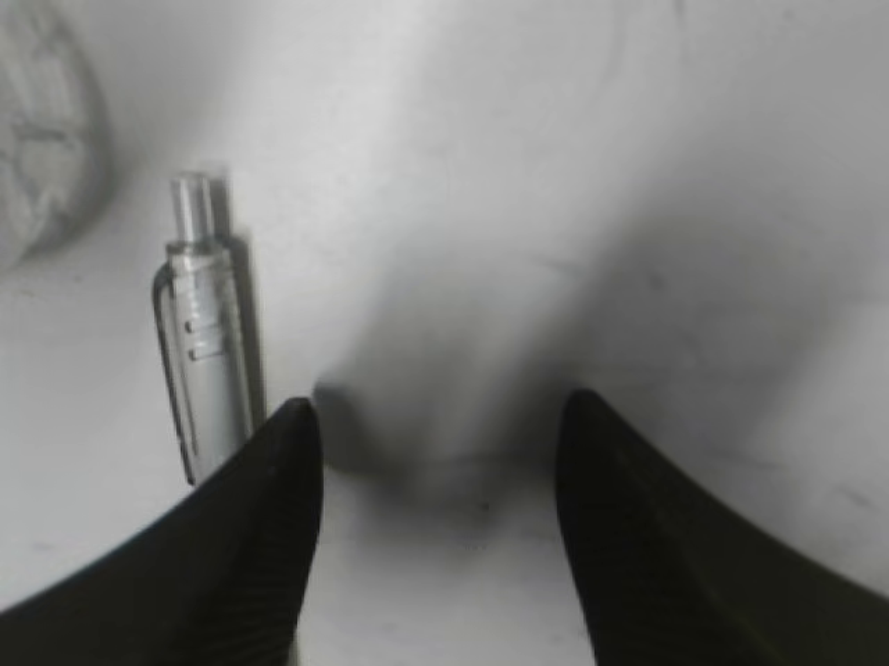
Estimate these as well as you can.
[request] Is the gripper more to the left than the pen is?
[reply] no
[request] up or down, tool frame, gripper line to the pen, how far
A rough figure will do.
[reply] up: 30 mm
